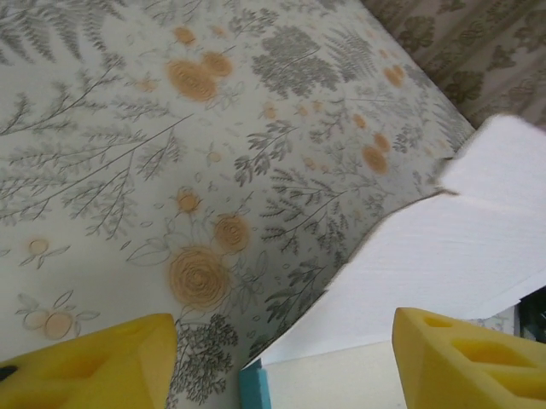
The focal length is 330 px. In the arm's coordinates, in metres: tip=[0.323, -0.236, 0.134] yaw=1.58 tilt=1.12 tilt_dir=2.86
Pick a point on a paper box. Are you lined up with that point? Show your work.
Paper box: at (459, 255)
Spot straight below the gripper: (170, 372)
Offset right in the picture ≈ 0.081 m
Offset up in the picture ≈ 0.035 m
Picture right, in the arm's axes = (cos(yaw), sin(yaw)) = (cos(1.58), sin(1.58)) = (-0.009, 1.000)
Picture up, in the arm's axes = (-sin(yaw), cos(yaw)) = (-1.000, -0.009)
Move = offset right × picture right + offset up × picture up = 0.081 × (-0.009, 1.000) + 0.035 × (-1.000, -0.009) = (-0.036, 0.081) m
Target = tip + move = (0.323, -0.236) + (-0.036, 0.081) = (0.287, -0.155) m
Length of the move = √((-0.036)² + 0.081²) = 0.089 m
Lined up (within 0.02 m)? 0.089 ≥ 0.02, so no
